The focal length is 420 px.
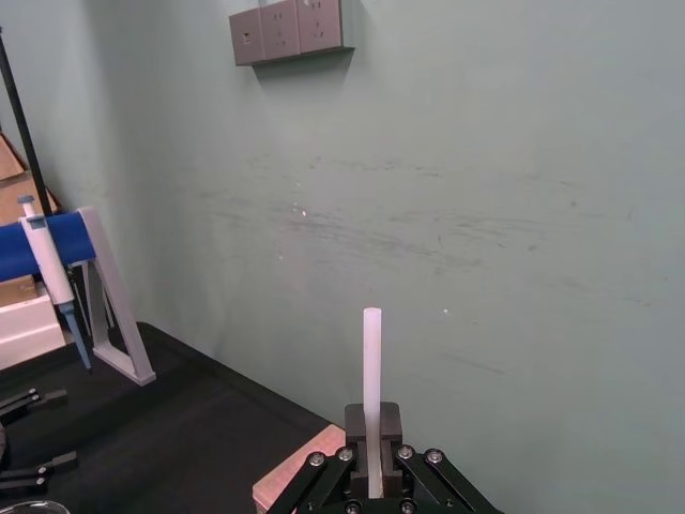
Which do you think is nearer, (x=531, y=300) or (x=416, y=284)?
(x=531, y=300)

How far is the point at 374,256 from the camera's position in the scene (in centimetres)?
79.2

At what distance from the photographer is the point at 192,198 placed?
1.11 m

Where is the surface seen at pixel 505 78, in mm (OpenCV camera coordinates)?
(214, -249, 563)

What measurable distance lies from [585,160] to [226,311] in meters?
0.94

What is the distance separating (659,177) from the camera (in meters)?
0.49

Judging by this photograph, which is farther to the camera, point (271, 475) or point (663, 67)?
point (663, 67)

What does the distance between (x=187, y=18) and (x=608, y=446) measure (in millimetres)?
1133

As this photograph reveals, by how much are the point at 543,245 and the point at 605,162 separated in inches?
5.24

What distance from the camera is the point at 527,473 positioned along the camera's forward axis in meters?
0.72

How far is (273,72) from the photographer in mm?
809

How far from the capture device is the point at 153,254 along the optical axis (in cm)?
134.7

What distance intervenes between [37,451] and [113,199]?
1.06 m

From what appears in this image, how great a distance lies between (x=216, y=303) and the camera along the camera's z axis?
119.5cm

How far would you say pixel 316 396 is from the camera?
1.04 m

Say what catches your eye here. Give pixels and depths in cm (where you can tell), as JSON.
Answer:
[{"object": "rod", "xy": [371, 363]}, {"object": "pipette stand", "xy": [96, 311], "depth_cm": 71.7}]

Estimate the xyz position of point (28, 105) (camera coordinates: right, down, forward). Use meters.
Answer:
(-1.239, -0.617, 1.625)
